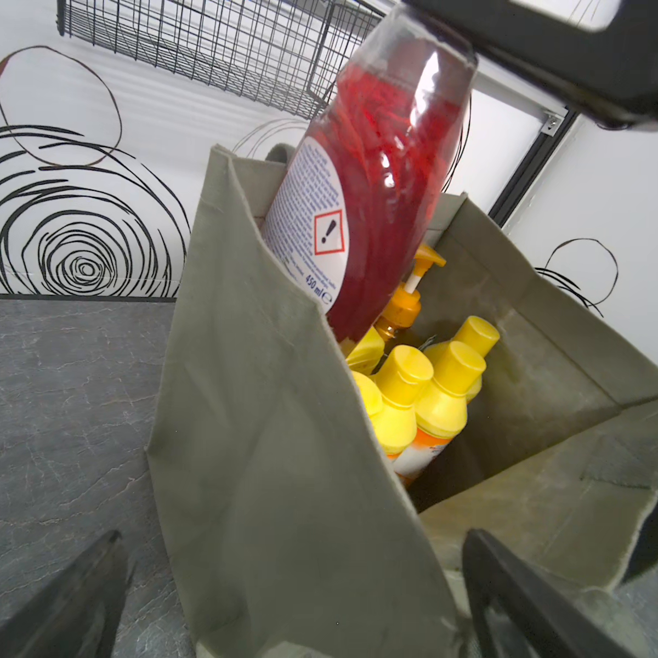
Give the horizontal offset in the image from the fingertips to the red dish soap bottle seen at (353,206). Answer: 1.0 inches right
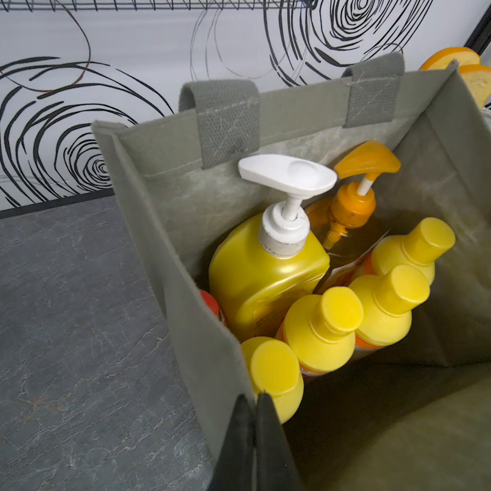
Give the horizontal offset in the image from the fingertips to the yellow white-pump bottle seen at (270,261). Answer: 0.5 inches right
